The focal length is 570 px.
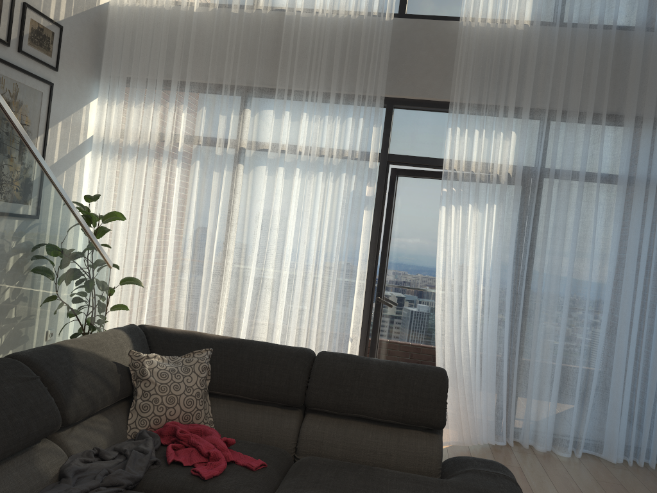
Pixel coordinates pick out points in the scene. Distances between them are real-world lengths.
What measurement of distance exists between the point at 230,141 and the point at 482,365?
2.52m

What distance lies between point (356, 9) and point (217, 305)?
250cm

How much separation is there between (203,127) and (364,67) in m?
1.32

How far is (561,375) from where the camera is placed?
4108 millimetres

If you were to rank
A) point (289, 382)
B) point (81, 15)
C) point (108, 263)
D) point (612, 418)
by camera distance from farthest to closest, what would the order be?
1. point (81, 15)
2. point (612, 418)
3. point (108, 263)
4. point (289, 382)

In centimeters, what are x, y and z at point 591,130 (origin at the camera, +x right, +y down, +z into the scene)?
(191, -84, 413)

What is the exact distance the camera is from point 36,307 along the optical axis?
245 cm

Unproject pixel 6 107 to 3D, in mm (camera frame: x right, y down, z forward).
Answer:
(-1206, -519, 2128)

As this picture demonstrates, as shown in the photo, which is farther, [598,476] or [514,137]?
[514,137]

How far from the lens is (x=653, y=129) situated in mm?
4043

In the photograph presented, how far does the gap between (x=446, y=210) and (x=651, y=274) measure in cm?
147

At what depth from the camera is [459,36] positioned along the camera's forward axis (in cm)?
426

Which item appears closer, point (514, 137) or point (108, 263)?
point (108, 263)

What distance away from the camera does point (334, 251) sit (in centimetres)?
443

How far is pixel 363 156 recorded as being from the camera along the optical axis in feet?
13.9

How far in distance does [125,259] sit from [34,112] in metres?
1.25

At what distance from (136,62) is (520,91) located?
9.78ft

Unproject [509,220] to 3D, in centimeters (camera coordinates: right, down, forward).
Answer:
(130, -19, 409)

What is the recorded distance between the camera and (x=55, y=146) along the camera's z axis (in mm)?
4247

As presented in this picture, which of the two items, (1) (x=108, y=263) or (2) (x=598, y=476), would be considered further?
(2) (x=598, y=476)

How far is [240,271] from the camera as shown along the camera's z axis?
4.41 metres

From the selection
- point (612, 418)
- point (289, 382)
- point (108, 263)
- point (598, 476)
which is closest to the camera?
point (289, 382)

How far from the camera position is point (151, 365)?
99.1 inches
